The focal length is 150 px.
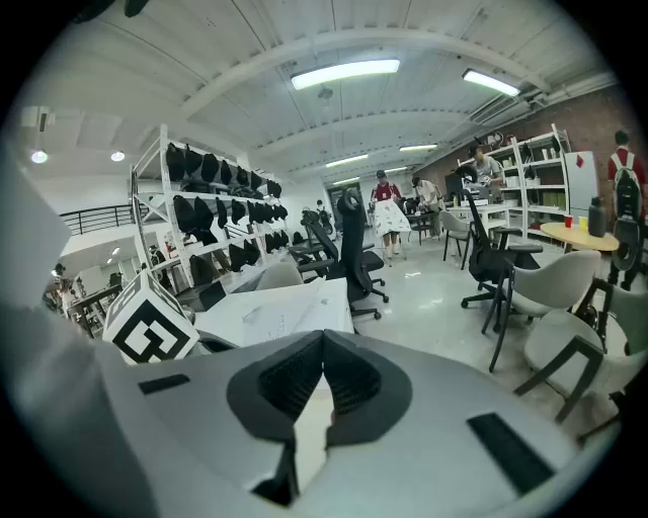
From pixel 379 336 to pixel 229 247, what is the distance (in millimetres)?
1408

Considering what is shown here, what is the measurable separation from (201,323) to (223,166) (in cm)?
138.4

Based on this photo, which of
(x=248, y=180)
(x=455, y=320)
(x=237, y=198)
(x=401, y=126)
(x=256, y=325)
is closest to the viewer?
(x=256, y=325)

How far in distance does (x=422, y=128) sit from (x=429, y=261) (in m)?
3.428

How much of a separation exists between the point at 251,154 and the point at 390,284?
351.8 centimetres

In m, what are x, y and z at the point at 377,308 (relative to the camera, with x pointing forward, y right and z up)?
(1.406, 0.527, -0.506)

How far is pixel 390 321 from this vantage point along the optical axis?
1.192 metres

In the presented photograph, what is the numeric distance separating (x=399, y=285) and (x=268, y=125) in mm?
3205

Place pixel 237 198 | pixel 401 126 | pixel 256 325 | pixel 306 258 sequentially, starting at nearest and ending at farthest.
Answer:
pixel 256 325, pixel 237 198, pixel 306 258, pixel 401 126

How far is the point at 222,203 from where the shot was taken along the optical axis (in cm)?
108.8

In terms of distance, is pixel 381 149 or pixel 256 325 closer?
pixel 256 325

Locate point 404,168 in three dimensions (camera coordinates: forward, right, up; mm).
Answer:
(4092, 2558, 2779)

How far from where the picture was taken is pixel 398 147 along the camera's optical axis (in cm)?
366.9

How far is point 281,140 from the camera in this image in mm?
2608

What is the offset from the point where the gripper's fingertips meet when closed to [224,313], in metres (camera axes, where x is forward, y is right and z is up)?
(0.355, -0.339, -0.145)

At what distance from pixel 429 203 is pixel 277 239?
3.068 meters

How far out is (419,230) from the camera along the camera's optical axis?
2.855 m

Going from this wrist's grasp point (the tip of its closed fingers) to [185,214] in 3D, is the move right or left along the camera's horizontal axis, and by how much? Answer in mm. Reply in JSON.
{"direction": "left", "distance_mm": 853}

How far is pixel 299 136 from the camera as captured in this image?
101.15 inches

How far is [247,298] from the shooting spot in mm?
540

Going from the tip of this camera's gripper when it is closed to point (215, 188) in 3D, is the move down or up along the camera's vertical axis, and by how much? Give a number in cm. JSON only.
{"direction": "up", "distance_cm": 74.0}

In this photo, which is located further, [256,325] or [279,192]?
[279,192]

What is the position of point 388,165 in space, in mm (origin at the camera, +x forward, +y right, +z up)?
(4090, 2001, 2809)

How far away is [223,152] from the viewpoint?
6.481 feet

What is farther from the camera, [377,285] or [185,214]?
[377,285]

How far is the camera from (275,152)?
2.831 metres

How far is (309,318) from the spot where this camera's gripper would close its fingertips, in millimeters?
242
